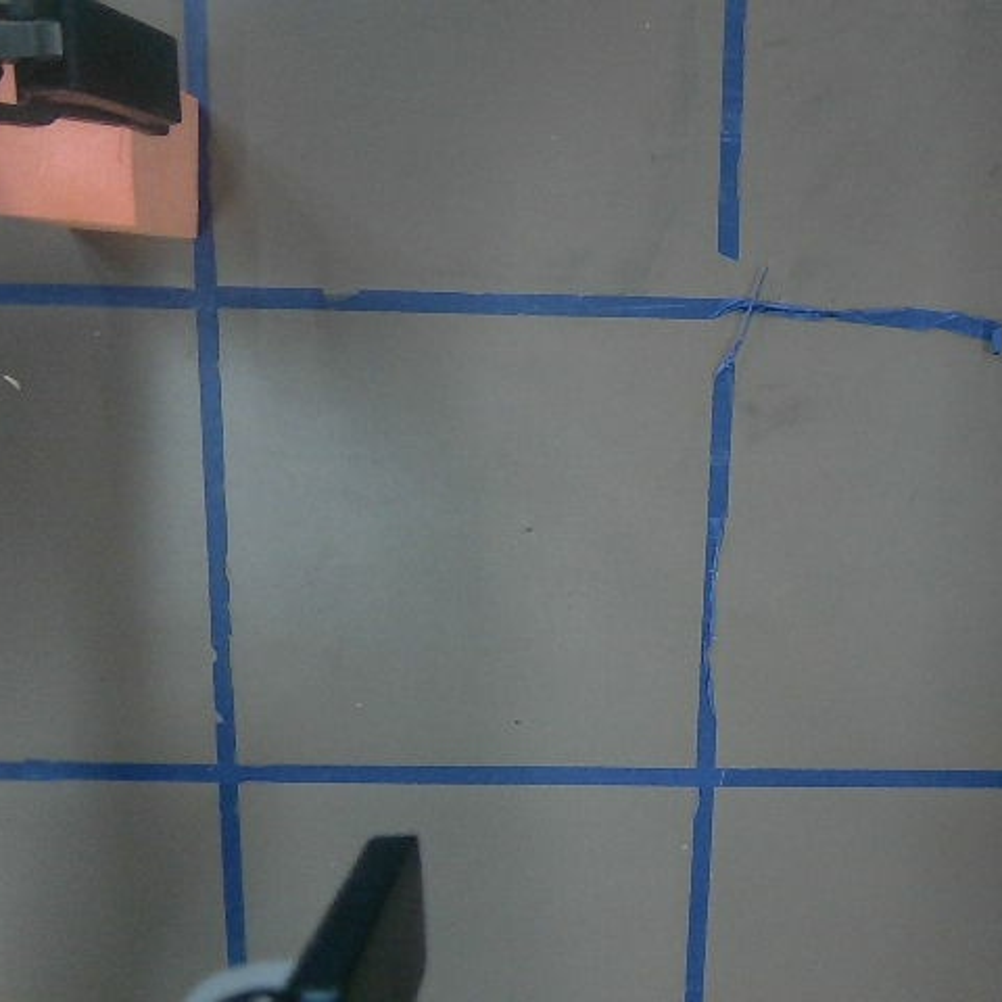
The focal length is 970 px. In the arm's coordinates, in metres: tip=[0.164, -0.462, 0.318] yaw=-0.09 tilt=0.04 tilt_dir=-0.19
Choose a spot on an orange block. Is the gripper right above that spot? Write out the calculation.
Orange block: at (80, 176)
Spot straight below the gripper: (643, 554)
Error right in the picture ≈ -0.221 m
Error up in the picture ≈ 0.168 m
Picture right, in the arm's axes = (cos(yaw), sin(yaw)) = (cos(-0.09), sin(-0.09)) = (0.996, -0.090)
Picture up, in the arm's axes = (-sin(yaw), cos(yaw)) = (0.090, 0.996)
Move = error right × picture right + error up × picture up = -0.221 × (0.996, -0.090) + 0.168 × (0.090, 0.996) = (-0.205, 0.187) m
Goal = tip + move = (0.164, -0.462) + (-0.205, 0.187) = (-0.041, -0.275) m
Length of the move = √((-0.205)² + 0.187²) = 0.277 m
Lined up (within 0.02 m)? 0.277 ≥ 0.02, so no
